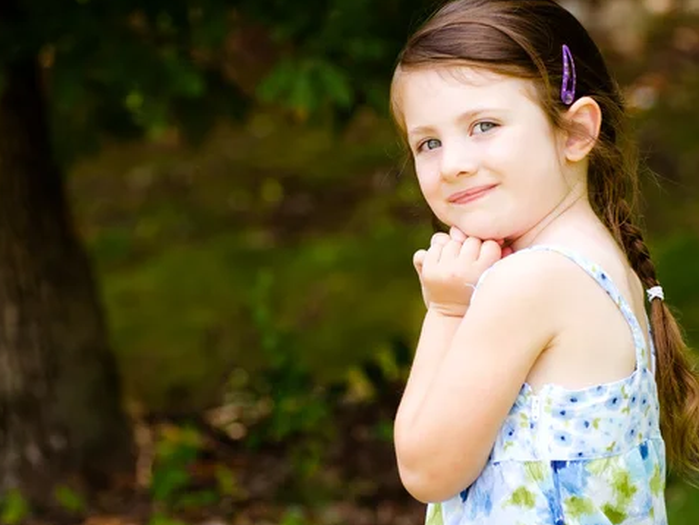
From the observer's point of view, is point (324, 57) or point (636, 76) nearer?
point (324, 57)

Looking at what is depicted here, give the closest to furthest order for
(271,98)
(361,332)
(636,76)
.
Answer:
(271,98), (361,332), (636,76)

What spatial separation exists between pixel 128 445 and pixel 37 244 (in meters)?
1.00

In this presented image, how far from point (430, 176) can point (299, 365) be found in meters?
4.96

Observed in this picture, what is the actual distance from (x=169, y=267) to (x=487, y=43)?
34.1 ft

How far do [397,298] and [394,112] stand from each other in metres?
8.59

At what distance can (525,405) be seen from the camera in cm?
367

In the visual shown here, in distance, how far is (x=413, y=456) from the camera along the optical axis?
3.62 m

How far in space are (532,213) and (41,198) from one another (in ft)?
16.9

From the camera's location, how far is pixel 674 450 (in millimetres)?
4523

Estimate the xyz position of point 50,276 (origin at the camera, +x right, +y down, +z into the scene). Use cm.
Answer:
(-107, 5, 883)

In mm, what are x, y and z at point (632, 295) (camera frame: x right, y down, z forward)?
(449, 52, 3923)

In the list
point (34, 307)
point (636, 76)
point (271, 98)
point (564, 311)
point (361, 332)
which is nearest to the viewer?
point (564, 311)

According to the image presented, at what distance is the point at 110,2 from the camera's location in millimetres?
7131

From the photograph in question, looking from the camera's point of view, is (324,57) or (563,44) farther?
(324,57)

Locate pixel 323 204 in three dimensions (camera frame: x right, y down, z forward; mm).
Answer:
(-170, -373, 15941)

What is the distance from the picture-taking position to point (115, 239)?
49.9 feet

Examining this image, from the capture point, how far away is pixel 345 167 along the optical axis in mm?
16942

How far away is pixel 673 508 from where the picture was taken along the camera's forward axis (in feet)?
27.4

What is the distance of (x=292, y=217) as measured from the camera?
1559 centimetres

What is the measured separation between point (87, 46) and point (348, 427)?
8.81 feet

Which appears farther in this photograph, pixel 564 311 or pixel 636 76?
pixel 636 76

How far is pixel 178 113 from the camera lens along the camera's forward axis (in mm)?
8241
